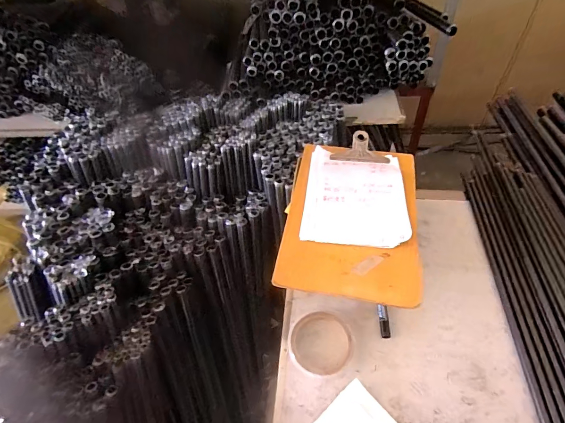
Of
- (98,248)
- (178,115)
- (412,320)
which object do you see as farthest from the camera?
(178,115)

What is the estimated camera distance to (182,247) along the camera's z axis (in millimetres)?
731

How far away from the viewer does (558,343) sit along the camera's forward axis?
1.595 ft

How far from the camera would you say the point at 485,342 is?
0.512m

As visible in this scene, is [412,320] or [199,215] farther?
[199,215]

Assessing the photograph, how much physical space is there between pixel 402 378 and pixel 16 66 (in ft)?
3.653

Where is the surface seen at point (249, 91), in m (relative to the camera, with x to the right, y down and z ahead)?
(-0.079, -0.292, 0.835)

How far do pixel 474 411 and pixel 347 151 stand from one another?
0.424 m

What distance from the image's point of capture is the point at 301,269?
48.0 centimetres

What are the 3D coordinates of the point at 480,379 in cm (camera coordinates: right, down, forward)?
(27.6, 23.4, 48.0)

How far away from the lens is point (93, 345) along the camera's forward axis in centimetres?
60.5

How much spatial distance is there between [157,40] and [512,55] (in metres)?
1.654

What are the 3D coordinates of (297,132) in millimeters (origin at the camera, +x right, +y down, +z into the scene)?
(34, -182, 795)

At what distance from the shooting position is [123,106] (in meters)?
0.912

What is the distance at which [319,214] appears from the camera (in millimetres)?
529

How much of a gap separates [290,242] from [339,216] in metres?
0.088

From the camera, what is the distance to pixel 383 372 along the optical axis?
1.617 feet

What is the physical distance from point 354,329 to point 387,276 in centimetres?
11.4

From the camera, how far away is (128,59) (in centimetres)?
83.6

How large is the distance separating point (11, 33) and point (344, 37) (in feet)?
2.634

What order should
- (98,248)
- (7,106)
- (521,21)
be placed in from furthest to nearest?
(521,21)
(7,106)
(98,248)

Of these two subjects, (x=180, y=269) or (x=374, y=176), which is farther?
(x=180, y=269)

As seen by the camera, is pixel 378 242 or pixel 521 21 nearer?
pixel 378 242
